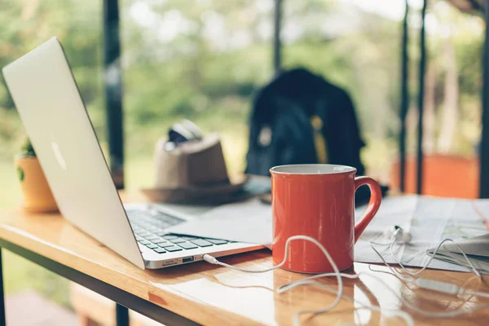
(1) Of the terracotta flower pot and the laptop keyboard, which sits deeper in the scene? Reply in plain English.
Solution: I think the terracotta flower pot.
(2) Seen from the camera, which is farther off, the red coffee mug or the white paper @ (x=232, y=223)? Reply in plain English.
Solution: the white paper
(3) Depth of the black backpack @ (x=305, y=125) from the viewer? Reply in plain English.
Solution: 59.5 in.
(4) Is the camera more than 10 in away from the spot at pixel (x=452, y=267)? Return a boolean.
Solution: true
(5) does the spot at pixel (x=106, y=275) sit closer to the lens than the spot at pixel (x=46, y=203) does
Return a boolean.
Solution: true
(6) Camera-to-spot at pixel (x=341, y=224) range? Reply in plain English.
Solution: The depth is 26.8 in.
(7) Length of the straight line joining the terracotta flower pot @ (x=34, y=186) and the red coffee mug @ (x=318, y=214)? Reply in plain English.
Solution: Looks like 18.7 in.
